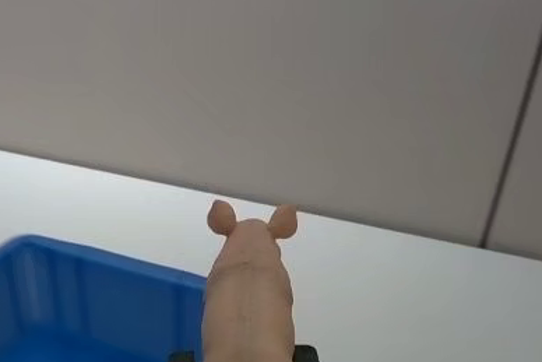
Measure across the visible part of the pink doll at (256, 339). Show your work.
Actual size ≈ 2.5 cm
Endpoints: (203, 339), (294, 339)
Size in the image = 294 - 203 = 91 px
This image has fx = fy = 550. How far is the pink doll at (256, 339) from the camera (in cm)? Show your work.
Depth = focal length · actual size / size in the image = 550 · 2.5 / 91 = 15.1 cm
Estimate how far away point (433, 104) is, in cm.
49.5
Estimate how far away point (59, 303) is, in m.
0.386
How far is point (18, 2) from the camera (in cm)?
59.4
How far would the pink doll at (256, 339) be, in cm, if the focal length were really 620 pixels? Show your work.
Depth = focal length · actual size / size in the image = 620 · 2.5 / 91 = 17.0 cm
